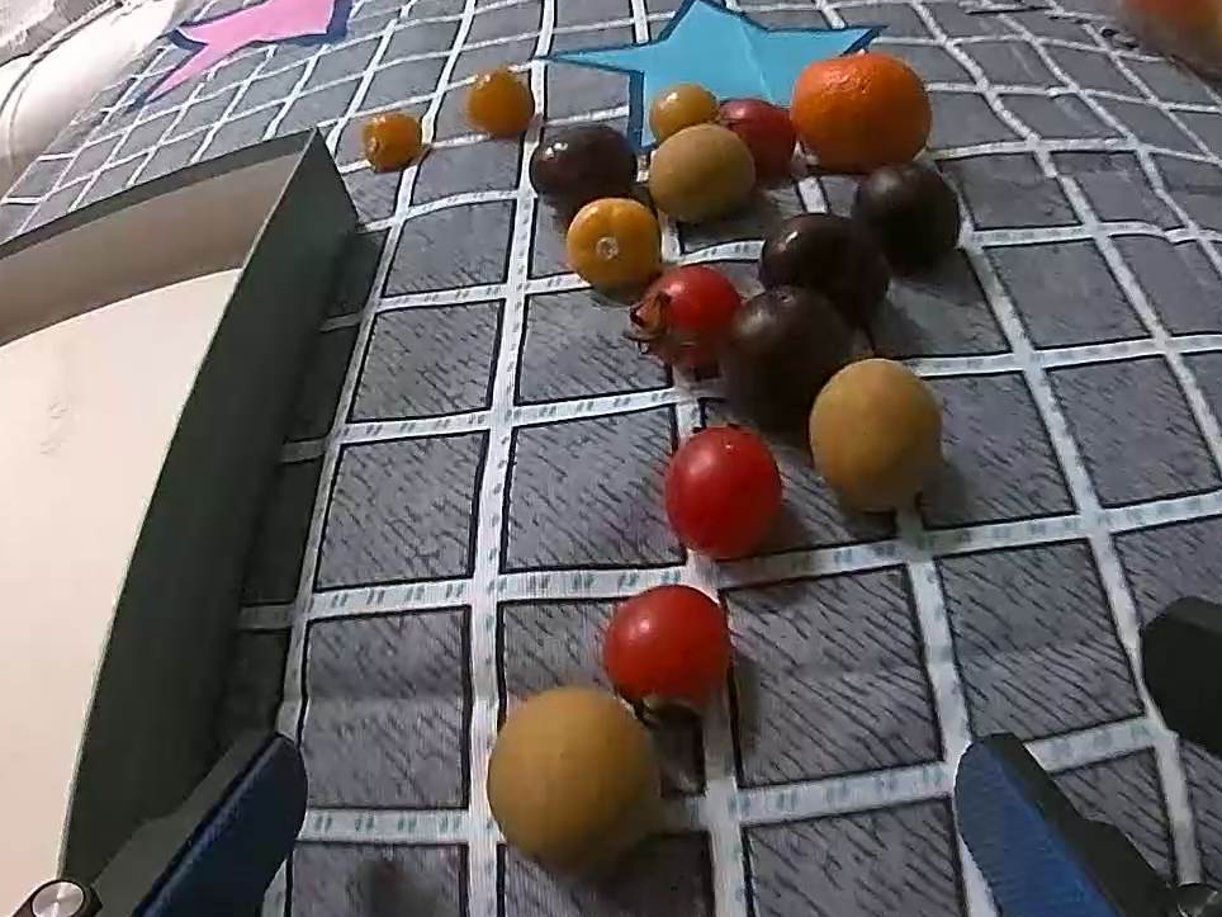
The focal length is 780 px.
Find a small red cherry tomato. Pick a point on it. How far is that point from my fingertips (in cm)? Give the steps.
Where the fingertips would meet: pixel (626, 715), depth ~ 13.1 cm
Small red cherry tomato: pixel (666, 644), depth ~ 11.7 cm
Forward = object depth - fingertip depth = 11.7 - 13.1 = -1.4 cm
Right of the fingertips ~ 0.6 cm
Down from the fingertips ~ -1.5 cm
Straight-line distance = sqrt(forward**2 + right**2 + down**2) = sqrt((-1.4)**2 + 0.6**2 + (-1.5)**2) = 2.1 cm
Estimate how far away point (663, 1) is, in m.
0.287
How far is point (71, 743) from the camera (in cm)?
13.3
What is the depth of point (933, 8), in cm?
26.4
